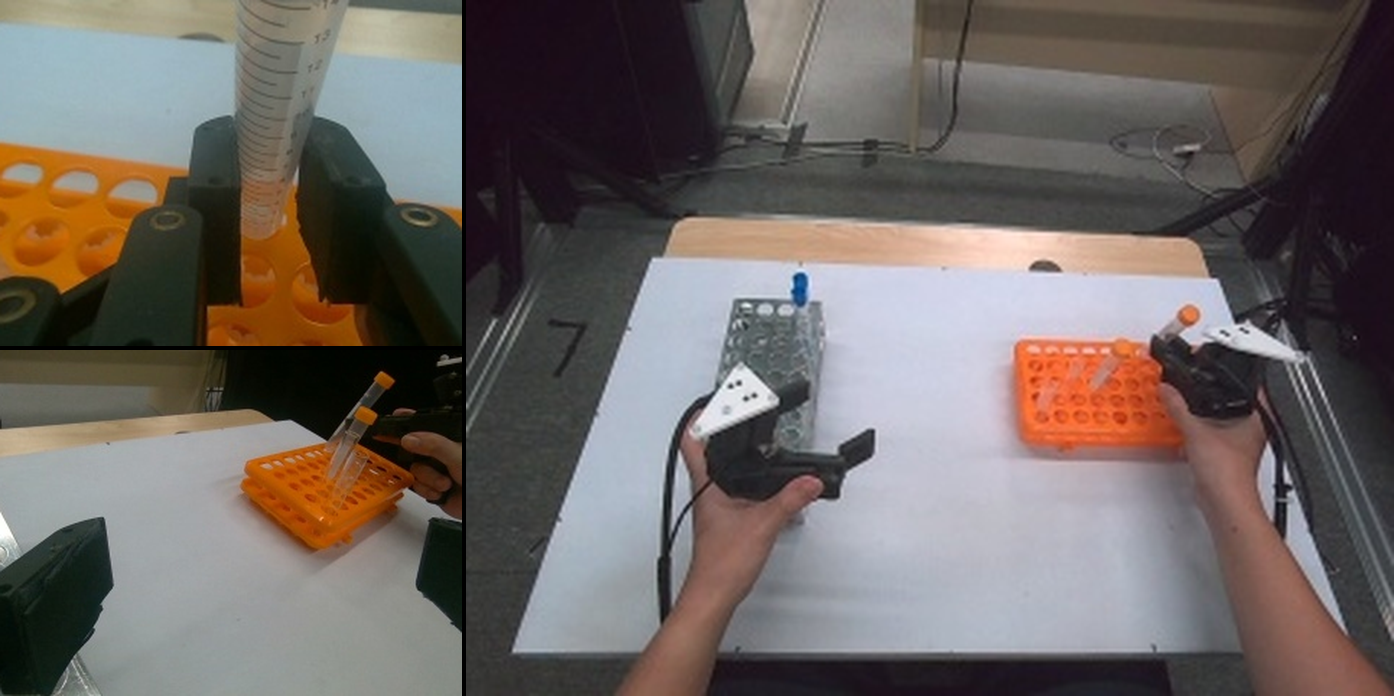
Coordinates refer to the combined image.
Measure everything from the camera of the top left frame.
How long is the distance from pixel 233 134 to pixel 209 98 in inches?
6.84

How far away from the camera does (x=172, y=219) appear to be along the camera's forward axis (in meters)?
0.074

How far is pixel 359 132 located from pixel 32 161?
161 mm

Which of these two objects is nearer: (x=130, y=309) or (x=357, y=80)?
(x=130, y=309)

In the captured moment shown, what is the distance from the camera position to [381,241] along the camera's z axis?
7.3 centimetres

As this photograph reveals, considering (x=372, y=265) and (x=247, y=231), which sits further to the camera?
(x=247, y=231)

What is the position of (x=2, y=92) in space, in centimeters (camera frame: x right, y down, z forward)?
(-14.4, -5.1, 27.3)

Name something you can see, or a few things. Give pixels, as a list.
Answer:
- orange-capped tube [283, 70]

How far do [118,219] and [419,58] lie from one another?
25.9 cm

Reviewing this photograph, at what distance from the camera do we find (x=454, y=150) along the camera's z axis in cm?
22.2

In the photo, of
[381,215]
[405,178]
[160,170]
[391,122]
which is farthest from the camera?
[391,122]

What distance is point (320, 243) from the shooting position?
0.277ft

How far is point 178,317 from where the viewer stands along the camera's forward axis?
53mm

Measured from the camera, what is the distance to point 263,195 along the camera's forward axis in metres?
0.102

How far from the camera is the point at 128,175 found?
15.8 centimetres

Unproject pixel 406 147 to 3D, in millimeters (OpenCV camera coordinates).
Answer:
(92, -13, 225)

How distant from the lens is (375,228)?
77 millimetres
